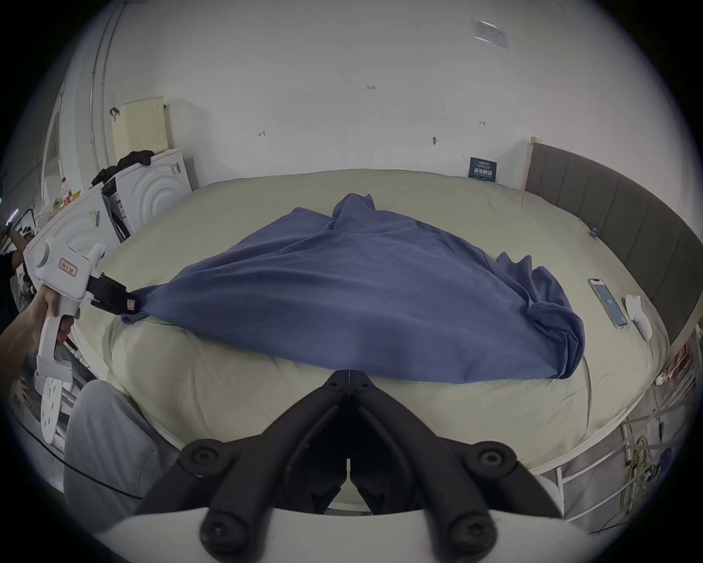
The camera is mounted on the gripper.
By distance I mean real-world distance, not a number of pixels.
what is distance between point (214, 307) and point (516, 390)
374 millimeters
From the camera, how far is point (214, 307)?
236 millimeters
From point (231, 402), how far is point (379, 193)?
623 millimeters
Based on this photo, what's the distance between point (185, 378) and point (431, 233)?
452 millimeters
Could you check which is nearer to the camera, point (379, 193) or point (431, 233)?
point (431, 233)
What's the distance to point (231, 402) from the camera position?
161 millimeters
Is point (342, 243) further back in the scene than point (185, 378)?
yes
